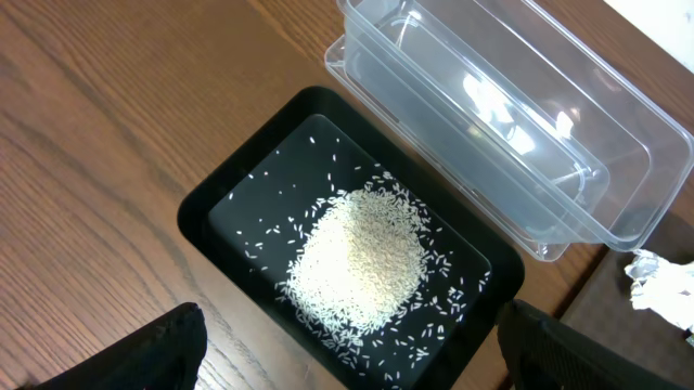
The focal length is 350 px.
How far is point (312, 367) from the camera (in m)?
0.32
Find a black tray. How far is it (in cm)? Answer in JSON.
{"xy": [278, 152], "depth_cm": 35.5}
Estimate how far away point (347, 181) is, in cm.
35.7
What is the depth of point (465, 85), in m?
0.40
